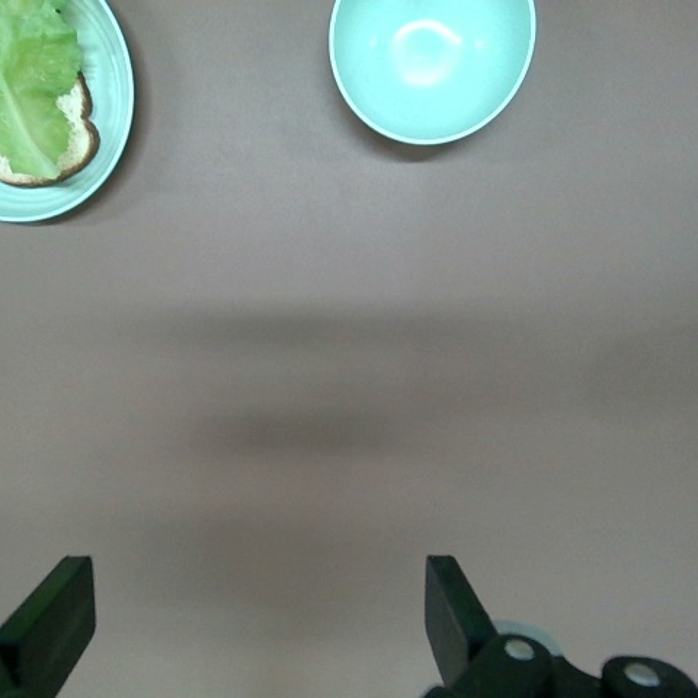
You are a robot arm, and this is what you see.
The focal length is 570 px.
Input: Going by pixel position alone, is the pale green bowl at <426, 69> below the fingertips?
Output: No.
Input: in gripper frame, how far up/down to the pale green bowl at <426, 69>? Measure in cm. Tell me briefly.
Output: You'd move 25.2 centimetres up.
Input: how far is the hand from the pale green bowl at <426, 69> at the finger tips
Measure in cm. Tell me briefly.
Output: 38.8 centimetres, roughly.
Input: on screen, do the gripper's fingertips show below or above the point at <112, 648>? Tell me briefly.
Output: In the camera image, the gripper's fingertips are above the point at <112, 648>.
